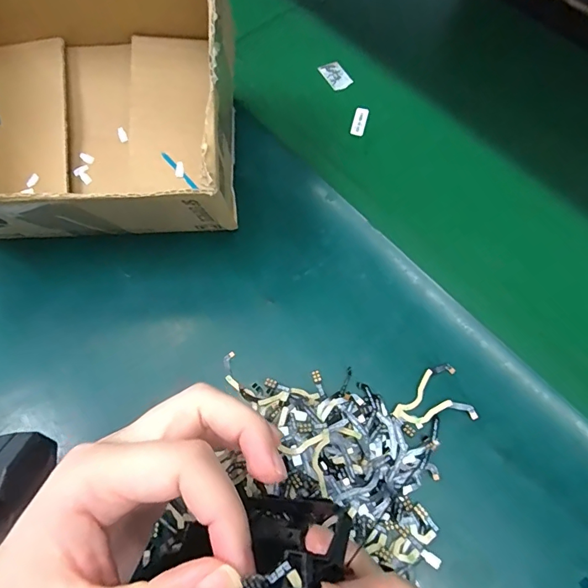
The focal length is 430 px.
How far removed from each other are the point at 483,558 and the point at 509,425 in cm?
7.4

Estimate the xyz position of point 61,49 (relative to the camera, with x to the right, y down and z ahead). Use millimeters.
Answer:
(-169, -178, 313)

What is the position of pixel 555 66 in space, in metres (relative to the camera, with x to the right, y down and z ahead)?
(0.284, -0.247, 0.467)

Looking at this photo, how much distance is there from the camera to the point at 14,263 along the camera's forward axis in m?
0.312

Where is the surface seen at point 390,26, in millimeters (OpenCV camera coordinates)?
(144, -398, 640)

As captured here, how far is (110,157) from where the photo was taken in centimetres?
32.8

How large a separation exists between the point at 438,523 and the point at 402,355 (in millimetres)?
97

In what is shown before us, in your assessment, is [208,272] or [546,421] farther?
[208,272]

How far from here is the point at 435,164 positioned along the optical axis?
0.375 meters

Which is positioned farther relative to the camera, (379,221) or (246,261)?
(379,221)

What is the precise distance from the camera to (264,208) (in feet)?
1.051

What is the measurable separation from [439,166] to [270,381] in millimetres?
241

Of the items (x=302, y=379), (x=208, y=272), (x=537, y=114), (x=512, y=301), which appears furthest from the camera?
(x=537, y=114)

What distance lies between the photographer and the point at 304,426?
0.833ft

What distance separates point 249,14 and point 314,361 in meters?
0.354

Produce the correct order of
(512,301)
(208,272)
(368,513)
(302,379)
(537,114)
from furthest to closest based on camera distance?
(537,114) > (512,301) > (208,272) > (302,379) > (368,513)

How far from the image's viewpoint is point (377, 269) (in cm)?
30.1

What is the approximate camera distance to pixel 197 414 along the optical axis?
0.575 ft

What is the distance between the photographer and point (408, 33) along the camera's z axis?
0.630 metres

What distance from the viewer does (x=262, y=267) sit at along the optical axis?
30.7cm

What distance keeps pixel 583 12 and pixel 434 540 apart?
1.632 feet

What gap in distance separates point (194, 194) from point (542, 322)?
289mm
